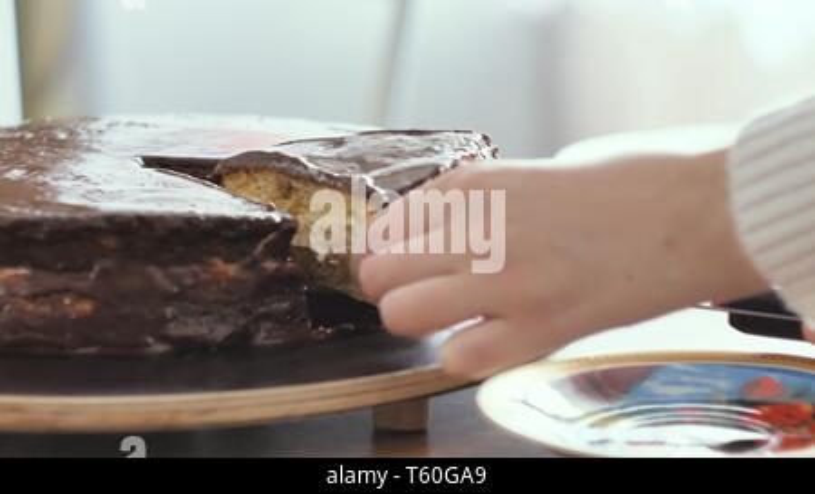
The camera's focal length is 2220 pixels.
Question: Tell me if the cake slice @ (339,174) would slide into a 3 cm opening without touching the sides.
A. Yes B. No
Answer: B

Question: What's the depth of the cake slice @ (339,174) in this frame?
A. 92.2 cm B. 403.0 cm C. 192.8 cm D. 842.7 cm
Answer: A

